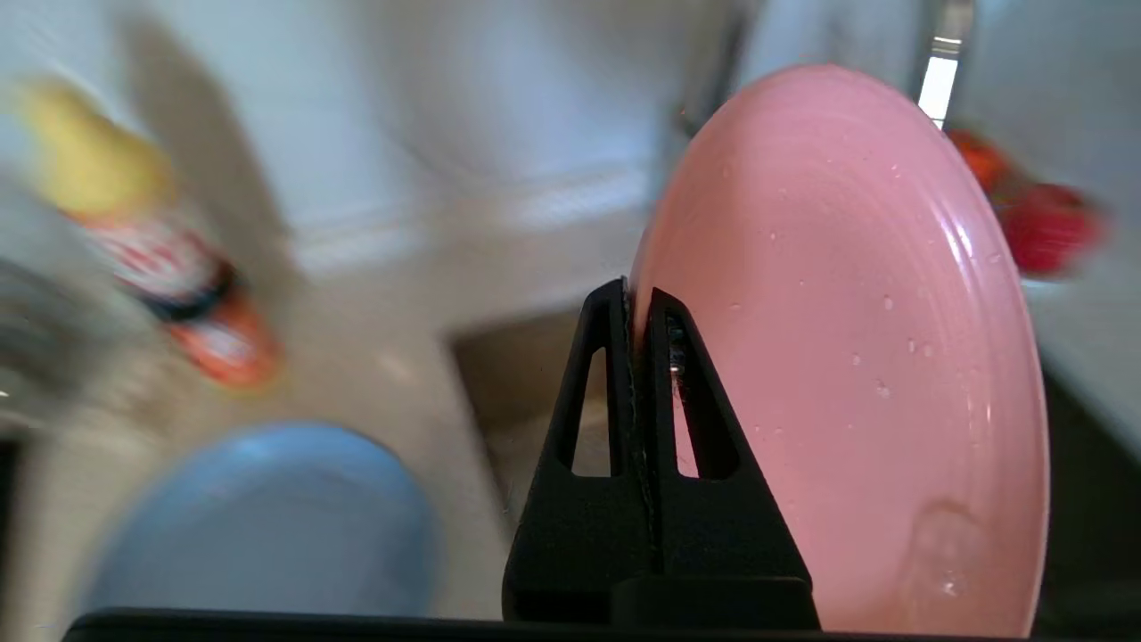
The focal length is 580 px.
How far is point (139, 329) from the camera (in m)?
0.452
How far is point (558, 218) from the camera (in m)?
0.556
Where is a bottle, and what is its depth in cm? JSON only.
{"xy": [109, 184], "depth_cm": 28.6}
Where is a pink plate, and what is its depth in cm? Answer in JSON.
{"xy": [825, 248], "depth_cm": 20.1}
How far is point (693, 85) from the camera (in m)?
0.538
